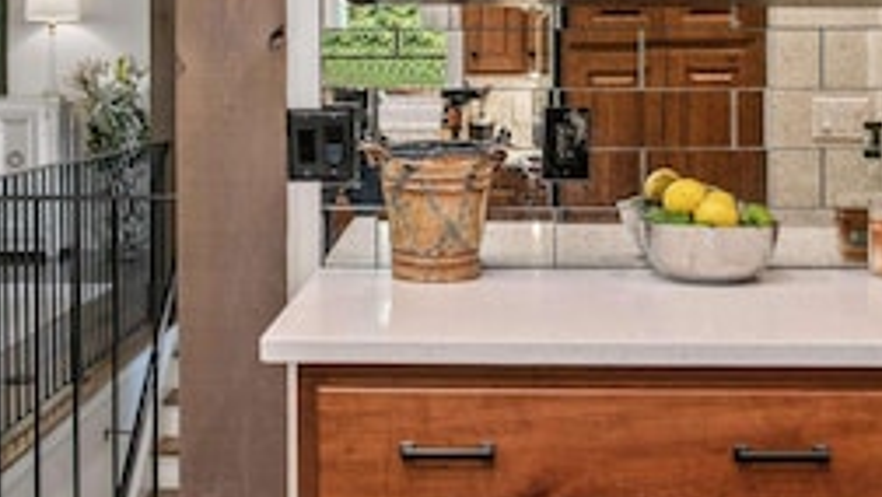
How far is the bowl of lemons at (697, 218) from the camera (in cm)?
201.0
